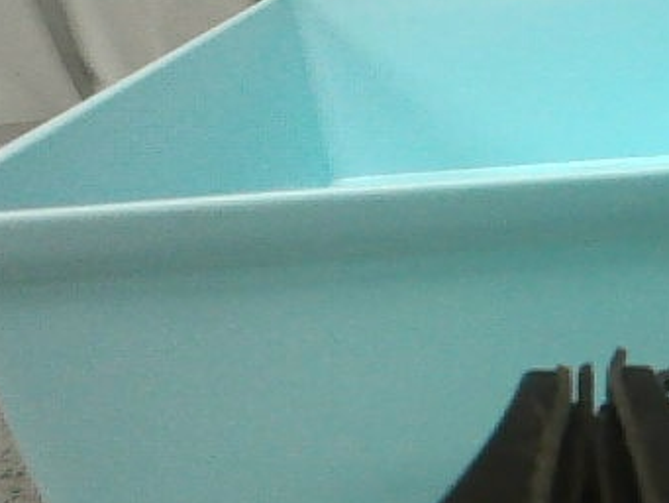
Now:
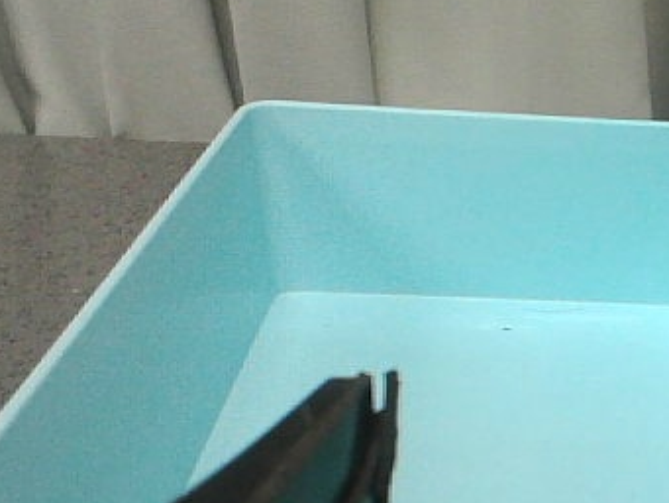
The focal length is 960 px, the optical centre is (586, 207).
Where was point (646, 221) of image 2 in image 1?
out of view
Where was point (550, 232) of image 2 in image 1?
[583, 90]
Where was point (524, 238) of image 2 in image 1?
[559, 99]
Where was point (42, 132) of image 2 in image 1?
hidden
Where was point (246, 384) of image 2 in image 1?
hidden
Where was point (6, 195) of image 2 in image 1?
hidden
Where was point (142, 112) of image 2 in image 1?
hidden
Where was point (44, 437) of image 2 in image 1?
[113, 151]
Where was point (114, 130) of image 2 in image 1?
hidden
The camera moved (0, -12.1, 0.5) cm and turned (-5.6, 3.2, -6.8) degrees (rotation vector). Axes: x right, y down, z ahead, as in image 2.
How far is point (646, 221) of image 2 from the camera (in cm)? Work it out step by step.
In image 1: out of view, so can't triangulate
Depth ≈ 47.7 cm
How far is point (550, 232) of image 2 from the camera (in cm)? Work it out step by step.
In image 1: (583, 90)
Lens distortion: small
Without the rotation = (583, 90) rotated by (5.6, -3.2, 6.8) degrees = (549, -9)
Shift in y = -9 - 232 = -241 px
Pixels from centre = -9 - 207 = -216 px
Depth = (focal length * move down - pixels from centre * move ahead) / shift = (960 * (-12.1) - (-216) * 0.5) / (-241) = (-11616 - (-108)) / (-241) = -11508 / (-241) = 47.8 cm
